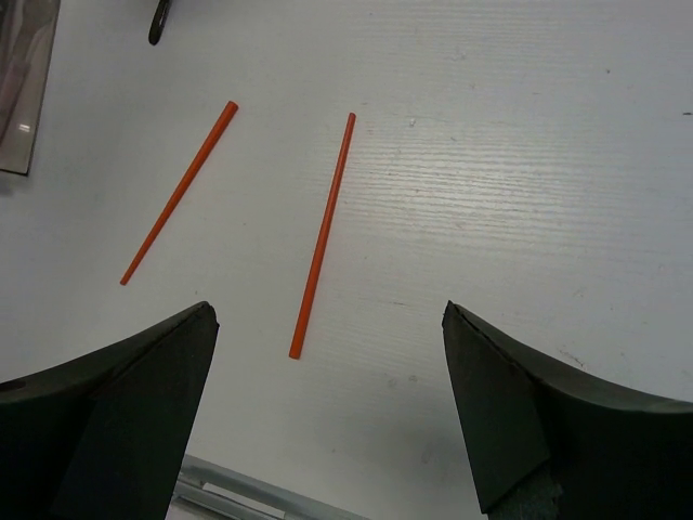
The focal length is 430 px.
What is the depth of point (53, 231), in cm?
41.0
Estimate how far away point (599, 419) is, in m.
0.058
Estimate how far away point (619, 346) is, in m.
0.255
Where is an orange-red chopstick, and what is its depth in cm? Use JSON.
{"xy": [230, 111], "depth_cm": 34.6}
